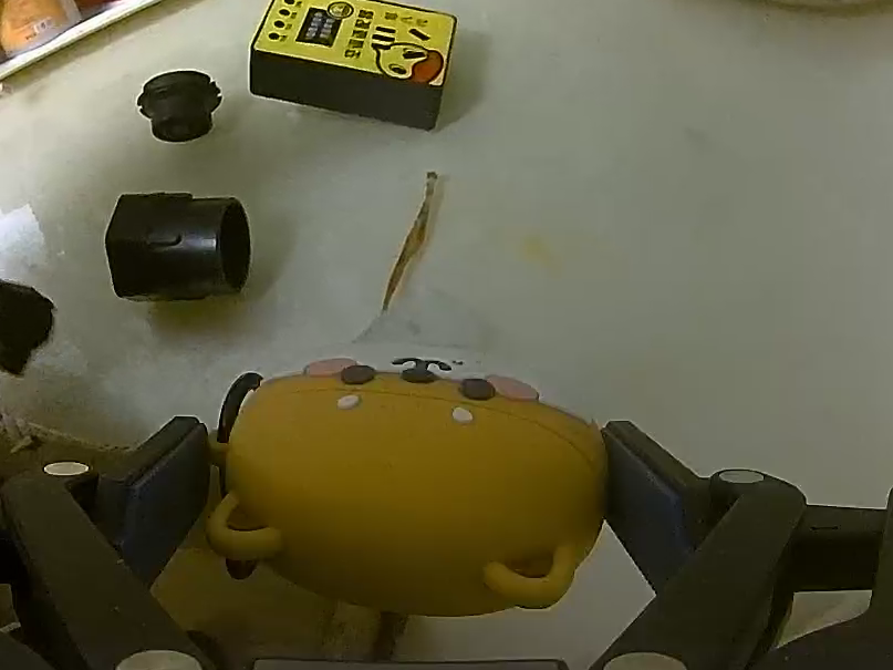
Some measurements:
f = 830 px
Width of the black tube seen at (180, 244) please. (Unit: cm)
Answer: 5.7 cm.
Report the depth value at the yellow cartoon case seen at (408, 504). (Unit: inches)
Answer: 4.2 in.
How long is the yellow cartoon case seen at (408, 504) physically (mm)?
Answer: 54 mm.
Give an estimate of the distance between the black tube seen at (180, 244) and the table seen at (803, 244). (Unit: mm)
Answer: 236 mm.
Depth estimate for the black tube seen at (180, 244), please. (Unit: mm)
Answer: 302 mm.
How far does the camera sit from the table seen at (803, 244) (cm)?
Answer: 29.3 cm.
